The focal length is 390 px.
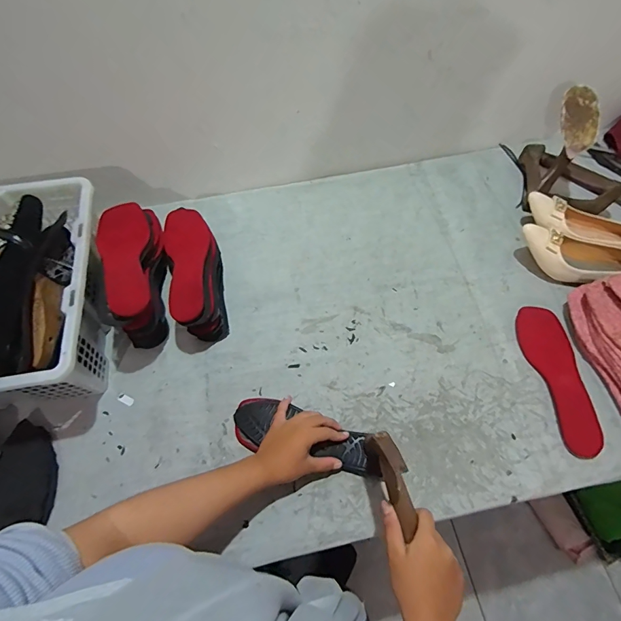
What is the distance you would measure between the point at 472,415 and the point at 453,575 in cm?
25.5

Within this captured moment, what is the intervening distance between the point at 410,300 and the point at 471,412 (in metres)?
0.218

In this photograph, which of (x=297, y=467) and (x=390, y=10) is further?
(x=390, y=10)

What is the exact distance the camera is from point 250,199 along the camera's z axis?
0.836 meters

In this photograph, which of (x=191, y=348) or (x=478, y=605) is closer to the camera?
(x=191, y=348)

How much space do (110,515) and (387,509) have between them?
29.6cm

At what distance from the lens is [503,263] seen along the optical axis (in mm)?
746

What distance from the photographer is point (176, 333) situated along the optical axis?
68.0cm

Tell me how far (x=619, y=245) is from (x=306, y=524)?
734mm

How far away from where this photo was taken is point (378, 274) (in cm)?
74.4

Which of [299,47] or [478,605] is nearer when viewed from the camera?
[299,47]

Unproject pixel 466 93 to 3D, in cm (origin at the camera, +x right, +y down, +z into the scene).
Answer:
(30.0, -41.7, 74.1)

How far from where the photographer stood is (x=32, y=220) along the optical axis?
1.739 ft

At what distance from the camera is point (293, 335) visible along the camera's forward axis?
27.02 inches

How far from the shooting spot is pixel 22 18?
0.533 meters

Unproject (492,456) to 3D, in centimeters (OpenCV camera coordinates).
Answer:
(28.0, 22.4, 59.1)

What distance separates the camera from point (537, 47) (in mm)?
687

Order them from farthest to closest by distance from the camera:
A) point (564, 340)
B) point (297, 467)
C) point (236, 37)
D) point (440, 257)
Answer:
point (440, 257)
point (564, 340)
point (236, 37)
point (297, 467)

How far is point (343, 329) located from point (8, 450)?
555 mm

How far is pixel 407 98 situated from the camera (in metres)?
0.721

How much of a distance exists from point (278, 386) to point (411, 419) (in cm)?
22.2

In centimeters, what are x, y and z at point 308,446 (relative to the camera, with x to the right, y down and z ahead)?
(-0.2, 18.9, 53.5)

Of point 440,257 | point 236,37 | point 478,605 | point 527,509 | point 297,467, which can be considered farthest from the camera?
point 527,509
